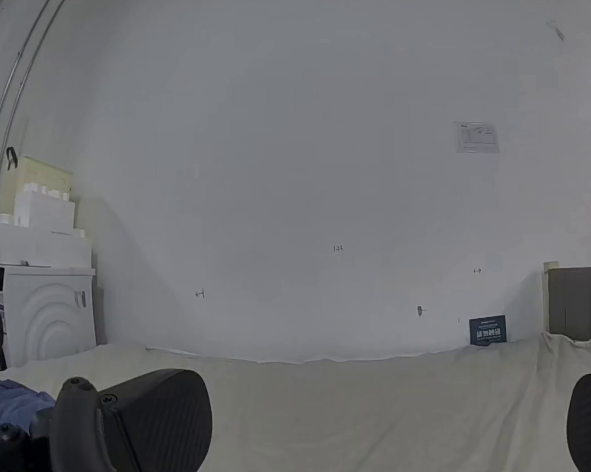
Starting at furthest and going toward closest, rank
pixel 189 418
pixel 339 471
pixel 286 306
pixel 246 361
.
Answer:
1. pixel 286 306
2. pixel 246 361
3. pixel 339 471
4. pixel 189 418

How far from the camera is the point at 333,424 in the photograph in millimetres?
646

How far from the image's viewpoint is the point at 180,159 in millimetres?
1551

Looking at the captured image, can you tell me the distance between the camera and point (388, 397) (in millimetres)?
764

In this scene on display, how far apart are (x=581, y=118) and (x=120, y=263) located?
2619 millimetres

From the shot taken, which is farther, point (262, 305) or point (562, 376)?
point (262, 305)

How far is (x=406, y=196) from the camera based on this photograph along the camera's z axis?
131.6 cm

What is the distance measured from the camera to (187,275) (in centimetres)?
147.0

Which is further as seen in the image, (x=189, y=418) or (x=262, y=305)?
(x=262, y=305)

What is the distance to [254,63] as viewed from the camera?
5.050 feet

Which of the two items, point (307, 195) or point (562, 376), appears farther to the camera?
point (307, 195)

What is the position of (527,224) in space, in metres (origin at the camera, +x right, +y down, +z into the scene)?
(1.052, -0.043, 1.186)

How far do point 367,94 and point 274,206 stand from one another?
0.689m

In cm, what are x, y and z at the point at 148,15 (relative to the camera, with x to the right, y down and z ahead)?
(-113.6, -143.0, 175.6)

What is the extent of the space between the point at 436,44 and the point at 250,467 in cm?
187.5

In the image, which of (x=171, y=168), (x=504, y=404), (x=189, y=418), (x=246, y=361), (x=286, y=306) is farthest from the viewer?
(x=171, y=168)

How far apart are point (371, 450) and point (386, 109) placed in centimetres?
136.4

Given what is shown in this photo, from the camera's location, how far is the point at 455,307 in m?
1.218

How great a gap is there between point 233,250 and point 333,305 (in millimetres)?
502

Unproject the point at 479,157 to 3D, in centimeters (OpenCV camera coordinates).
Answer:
(83.6, -36.9, 126.7)

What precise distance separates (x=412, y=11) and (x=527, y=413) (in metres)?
1.924

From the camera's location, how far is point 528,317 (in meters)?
1.136

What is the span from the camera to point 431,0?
4.622 feet
